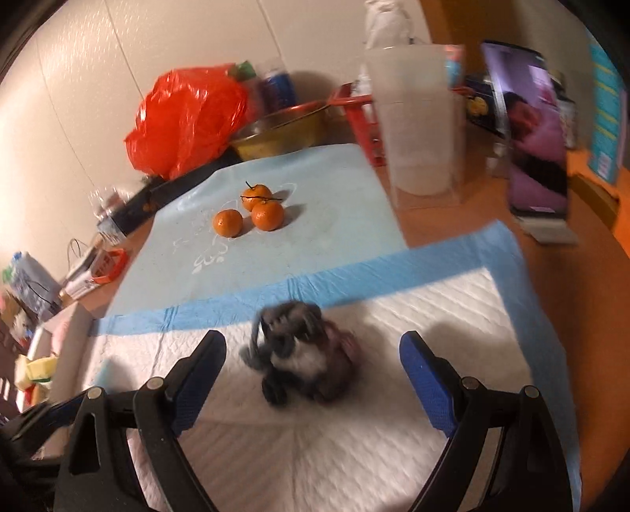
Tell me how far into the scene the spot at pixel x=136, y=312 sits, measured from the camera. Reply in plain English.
The camera is 0.235 m from the spot at pixel x=136, y=312.

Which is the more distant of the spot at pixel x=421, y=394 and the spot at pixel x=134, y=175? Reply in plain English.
That's the spot at pixel x=134, y=175.

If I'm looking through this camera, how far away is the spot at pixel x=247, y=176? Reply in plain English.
0.353 m from the camera.

